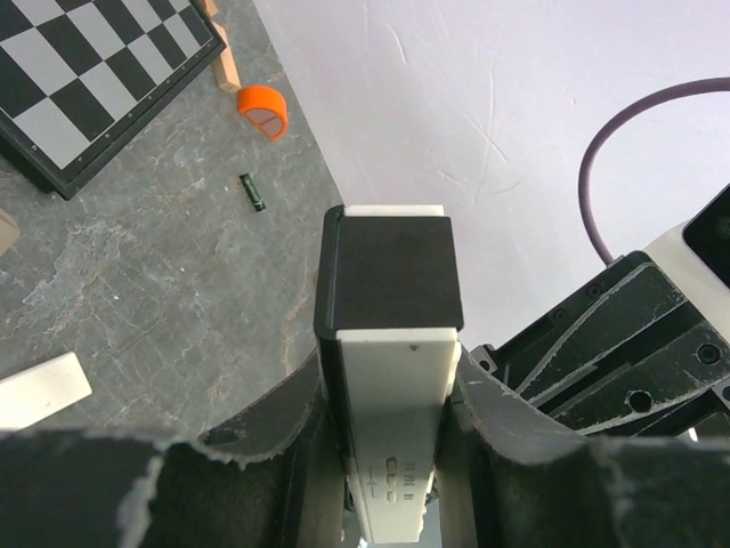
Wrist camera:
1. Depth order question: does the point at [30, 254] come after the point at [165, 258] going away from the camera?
no
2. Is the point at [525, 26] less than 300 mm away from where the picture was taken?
no
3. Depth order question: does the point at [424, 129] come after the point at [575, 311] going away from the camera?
yes
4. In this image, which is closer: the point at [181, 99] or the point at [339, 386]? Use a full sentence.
Of the point at [339, 386] and the point at [181, 99], the one nearer the lens is the point at [339, 386].
